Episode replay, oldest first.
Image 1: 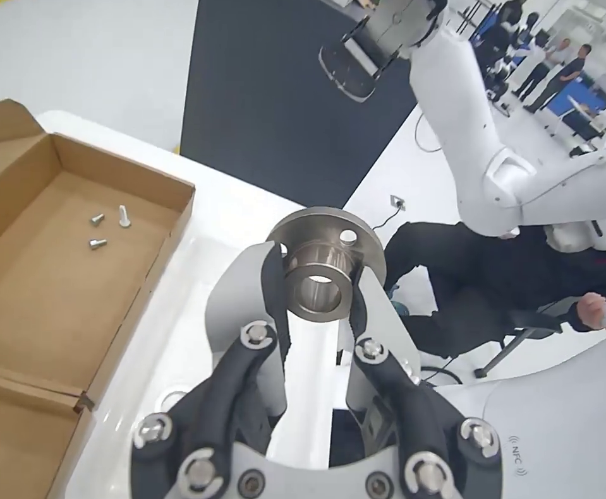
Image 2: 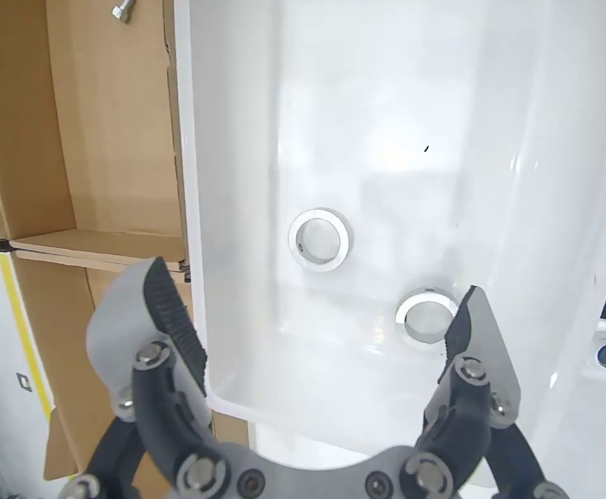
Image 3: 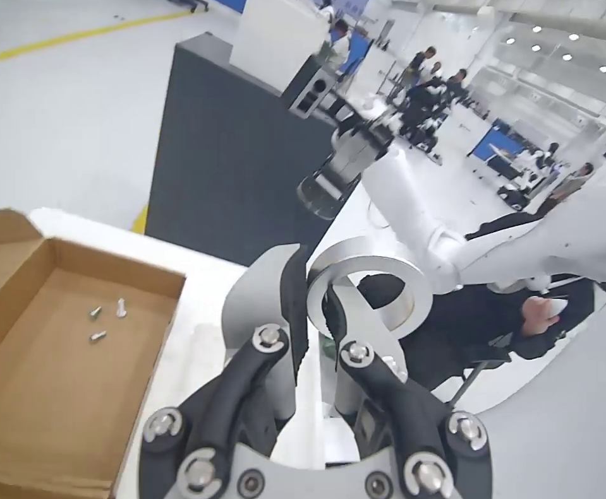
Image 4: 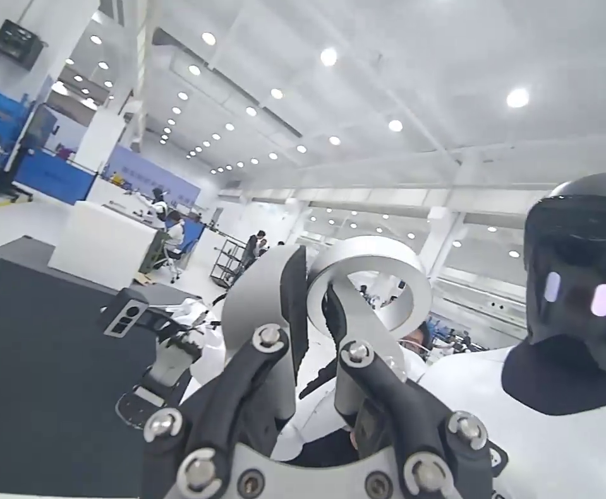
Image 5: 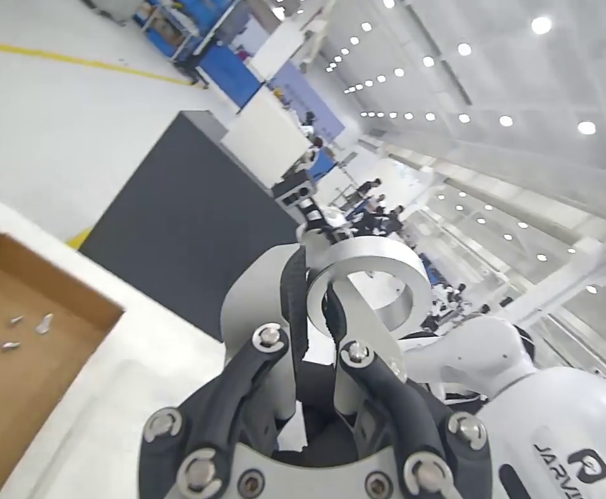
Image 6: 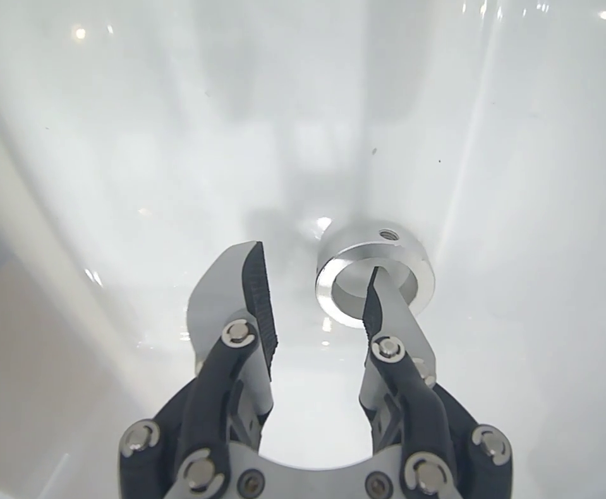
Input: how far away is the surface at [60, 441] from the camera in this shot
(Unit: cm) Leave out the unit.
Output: 13.9
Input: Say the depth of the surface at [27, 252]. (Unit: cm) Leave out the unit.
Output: 15.2
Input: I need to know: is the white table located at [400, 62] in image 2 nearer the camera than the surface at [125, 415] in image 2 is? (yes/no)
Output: No
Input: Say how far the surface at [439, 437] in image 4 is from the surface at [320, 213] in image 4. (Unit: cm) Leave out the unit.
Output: 785.7
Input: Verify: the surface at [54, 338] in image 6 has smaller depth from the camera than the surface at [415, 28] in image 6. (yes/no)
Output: No
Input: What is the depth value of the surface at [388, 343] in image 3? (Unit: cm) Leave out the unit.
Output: 9.6
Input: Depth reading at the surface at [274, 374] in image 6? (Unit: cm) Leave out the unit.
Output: 19.3
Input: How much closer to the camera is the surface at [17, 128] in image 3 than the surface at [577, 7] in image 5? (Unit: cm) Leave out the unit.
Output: 127.1
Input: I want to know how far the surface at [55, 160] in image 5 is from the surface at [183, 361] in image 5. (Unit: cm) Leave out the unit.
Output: 205.1
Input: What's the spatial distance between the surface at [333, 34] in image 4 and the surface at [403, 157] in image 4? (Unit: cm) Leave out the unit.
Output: 256.7
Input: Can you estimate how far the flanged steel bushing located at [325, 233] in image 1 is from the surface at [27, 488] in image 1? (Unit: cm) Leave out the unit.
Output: 38.4
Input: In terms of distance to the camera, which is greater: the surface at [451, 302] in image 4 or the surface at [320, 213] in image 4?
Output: surface at [320, 213] in image 4
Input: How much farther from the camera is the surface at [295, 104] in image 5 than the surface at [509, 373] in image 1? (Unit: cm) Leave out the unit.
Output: 522.4
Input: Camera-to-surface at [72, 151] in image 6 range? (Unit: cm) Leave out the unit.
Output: 12.1
